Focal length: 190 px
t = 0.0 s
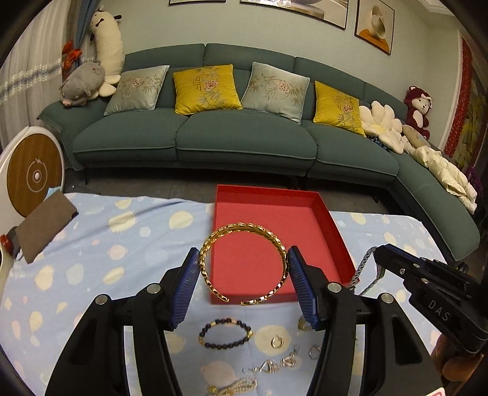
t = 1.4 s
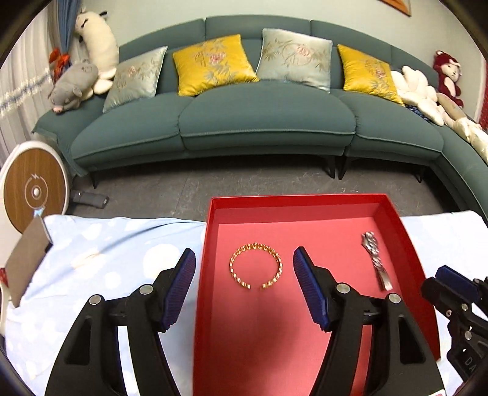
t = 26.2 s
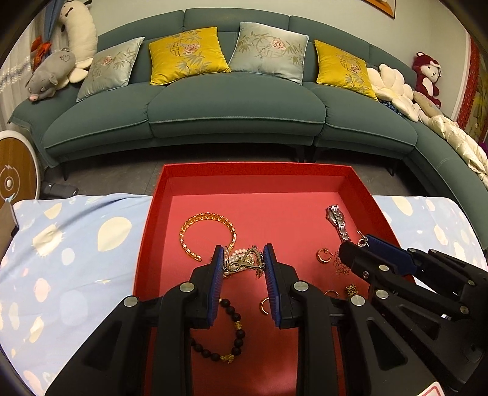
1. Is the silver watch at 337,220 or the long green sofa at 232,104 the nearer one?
The silver watch.
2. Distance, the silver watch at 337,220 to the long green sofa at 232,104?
569 mm.
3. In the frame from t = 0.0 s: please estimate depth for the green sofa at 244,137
851 mm.
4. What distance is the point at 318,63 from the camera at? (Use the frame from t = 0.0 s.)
1140 mm.
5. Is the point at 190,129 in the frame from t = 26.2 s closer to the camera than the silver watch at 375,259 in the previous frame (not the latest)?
No.
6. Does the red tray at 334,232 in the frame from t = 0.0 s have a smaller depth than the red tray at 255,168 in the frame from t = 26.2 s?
No.
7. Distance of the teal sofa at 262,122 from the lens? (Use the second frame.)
627 mm.
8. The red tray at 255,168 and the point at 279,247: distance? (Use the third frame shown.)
91 mm.
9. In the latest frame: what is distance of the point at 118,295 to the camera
139 mm.
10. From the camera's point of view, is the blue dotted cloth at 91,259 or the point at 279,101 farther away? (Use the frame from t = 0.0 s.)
The point at 279,101.
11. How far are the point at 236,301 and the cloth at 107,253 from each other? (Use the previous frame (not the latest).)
198 mm.
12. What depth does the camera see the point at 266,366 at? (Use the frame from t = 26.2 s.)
113 mm.
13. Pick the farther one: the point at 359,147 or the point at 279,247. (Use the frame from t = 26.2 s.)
The point at 359,147.
